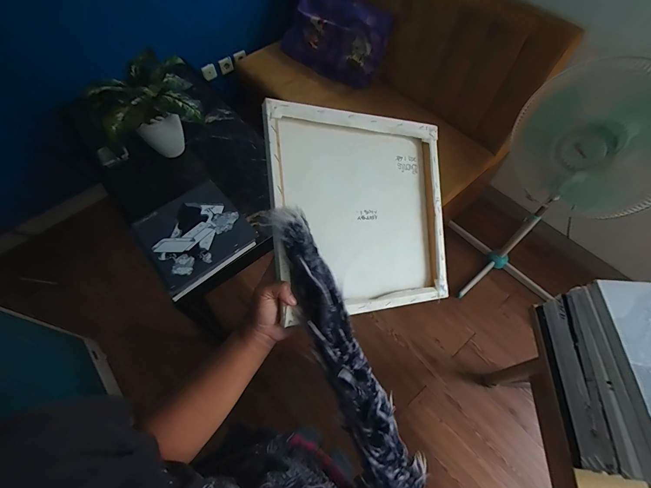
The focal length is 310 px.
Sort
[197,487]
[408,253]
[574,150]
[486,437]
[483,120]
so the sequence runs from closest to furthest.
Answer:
[197,487] < [408,253] < [574,150] < [486,437] < [483,120]

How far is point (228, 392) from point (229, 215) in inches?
28.32

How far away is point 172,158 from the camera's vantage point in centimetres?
127.6

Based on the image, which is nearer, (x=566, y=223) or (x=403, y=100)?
(x=566, y=223)

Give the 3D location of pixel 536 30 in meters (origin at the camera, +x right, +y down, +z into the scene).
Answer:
(0.734, -0.745, 1.092)

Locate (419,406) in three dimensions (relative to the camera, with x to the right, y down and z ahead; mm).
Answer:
(387, 673, 1297)

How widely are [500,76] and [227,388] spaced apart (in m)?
1.459

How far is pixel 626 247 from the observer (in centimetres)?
129.6

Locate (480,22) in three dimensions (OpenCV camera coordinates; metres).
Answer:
(0.609, -0.867, 1.229)

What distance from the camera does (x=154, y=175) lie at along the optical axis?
1321 mm

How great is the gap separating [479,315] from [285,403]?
968 millimetres

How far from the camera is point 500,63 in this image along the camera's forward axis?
123.0 cm

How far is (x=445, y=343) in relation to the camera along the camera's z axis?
55.55 inches

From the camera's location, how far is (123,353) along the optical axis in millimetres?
1539

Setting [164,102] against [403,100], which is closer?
[164,102]

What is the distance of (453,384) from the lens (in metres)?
1.324

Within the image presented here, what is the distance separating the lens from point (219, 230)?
1.004 meters

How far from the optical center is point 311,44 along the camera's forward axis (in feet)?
5.494

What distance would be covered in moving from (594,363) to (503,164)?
129.4 centimetres

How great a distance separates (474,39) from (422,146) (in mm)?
1074

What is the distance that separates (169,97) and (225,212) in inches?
17.04

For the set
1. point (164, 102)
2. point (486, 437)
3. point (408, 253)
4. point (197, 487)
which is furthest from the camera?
point (486, 437)

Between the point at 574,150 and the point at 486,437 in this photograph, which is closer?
the point at 574,150
